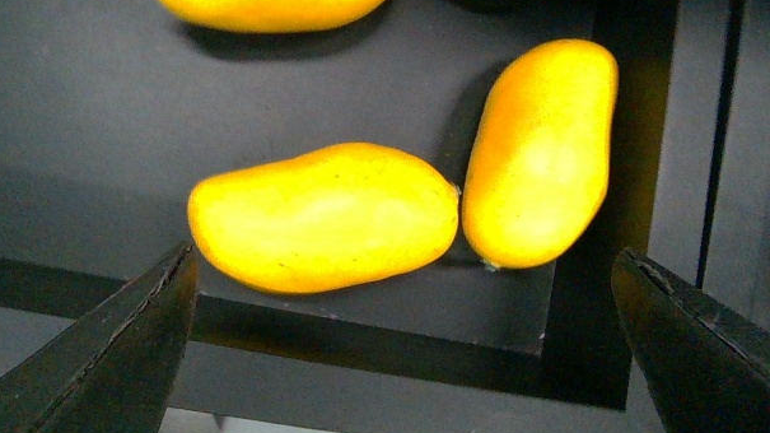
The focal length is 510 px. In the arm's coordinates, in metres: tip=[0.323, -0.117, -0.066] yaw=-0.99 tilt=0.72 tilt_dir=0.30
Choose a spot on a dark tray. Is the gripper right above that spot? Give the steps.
Dark tray: at (70, 117)
Going straight down, the gripper lands at: (317, 246)
Error right in the image ≈ -0.113 m
Error up in the image ≈ 0.057 m
Image right, in the arm's axes = (cos(yaw), sin(yaw)) = (cos(-0.99), sin(-0.99)) = (0.549, -0.836)
Image up, in the arm's axes = (-sin(yaw), cos(yaw)) = (0.836, 0.549)
Move = error right · image right + error up · image up = -0.113 · (0.549, -0.836) + 0.057 · (0.836, 0.549) = (-0.014, 0.126) m
Goal = tip + move = (0.323, -0.117) + (-0.014, 0.126) = (0.309, 0.009) m
Length of the move = √((-0.014)² + 0.126²) = 0.127 m
Lined up (within 0.02 m)? 0.127 ≥ 0.02, so no
